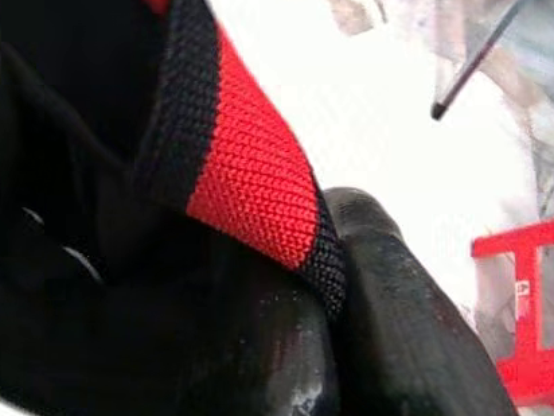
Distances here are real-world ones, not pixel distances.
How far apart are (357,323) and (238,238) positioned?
16 millimetres

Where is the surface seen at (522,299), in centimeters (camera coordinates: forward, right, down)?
(94.3, 40.5, 15.3)

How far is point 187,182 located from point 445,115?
1195mm

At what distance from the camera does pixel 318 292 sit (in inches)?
2.44

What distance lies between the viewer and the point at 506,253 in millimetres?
1090

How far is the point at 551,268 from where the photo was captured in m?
1.144

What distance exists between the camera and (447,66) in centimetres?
125.4

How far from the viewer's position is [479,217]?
3.610 ft

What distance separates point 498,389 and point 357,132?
996mm

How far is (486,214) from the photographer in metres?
1.112

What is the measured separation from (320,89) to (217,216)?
100.5 cm

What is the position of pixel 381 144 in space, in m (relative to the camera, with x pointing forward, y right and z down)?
(1.051, 0.193, -0.118)

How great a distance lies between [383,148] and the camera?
1051 mm

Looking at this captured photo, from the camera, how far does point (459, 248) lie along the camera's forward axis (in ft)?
3.414

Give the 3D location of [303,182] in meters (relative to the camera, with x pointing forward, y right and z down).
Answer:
(0.061, 0.003, -0.003)

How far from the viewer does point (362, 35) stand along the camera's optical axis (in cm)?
115.6
